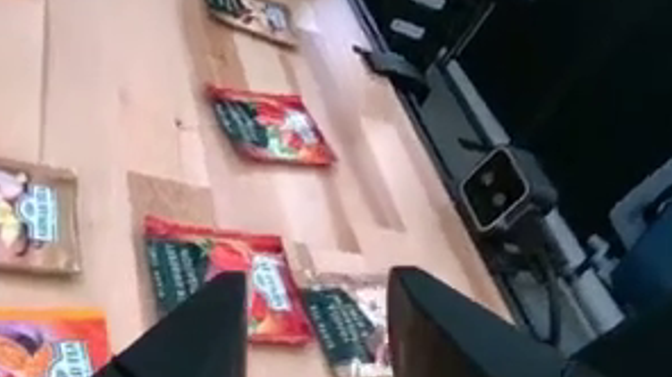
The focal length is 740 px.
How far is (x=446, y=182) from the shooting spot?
515 millimetres

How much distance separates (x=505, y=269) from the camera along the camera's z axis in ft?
1.54

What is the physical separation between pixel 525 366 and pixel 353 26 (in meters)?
0.58

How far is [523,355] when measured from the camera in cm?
7.8

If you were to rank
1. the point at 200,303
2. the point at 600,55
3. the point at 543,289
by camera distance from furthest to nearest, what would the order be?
the point at 600,55, the point at 543,289, the point at 200,303

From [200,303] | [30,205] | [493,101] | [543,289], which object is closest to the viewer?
[200,303]

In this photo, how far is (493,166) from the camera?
1.599 feet

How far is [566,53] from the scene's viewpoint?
242.5 cm

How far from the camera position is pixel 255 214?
1.265 feet

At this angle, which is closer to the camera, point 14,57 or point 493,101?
point 14,57

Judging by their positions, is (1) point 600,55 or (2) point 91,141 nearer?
(2) point 91,141

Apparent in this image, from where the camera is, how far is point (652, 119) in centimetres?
210.1

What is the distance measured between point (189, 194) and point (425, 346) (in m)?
0.29

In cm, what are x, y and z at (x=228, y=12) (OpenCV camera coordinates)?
(-7.9, -12.8, 52.7)

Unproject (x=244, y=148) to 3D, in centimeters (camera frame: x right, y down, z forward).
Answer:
(-5.3, -2.3, 41.7)

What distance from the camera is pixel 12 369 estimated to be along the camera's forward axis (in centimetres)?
25.0

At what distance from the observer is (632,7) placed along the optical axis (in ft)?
7.29

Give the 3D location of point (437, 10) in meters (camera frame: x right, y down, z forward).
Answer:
(0.115, -0.209, 0.875)

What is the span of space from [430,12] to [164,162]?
569mm

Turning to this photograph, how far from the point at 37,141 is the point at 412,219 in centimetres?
23.0

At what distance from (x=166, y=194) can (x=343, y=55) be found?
0.860ft

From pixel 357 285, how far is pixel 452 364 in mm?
308
